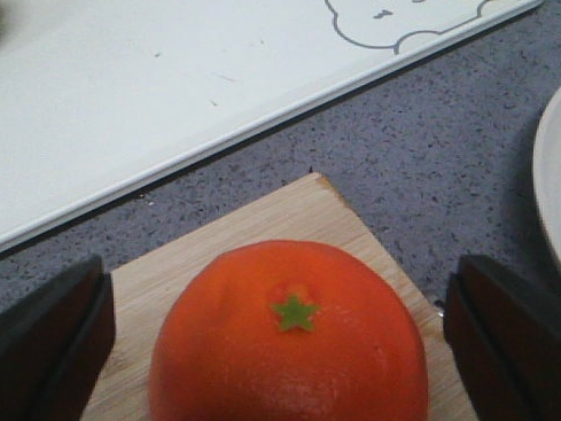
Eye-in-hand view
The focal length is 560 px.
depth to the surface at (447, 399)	0.173m.
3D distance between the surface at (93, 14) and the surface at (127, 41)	0.034m.
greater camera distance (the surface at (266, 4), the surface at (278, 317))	The surface at (266, 4).
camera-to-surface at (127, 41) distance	0.290m.
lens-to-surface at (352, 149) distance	0.248m.
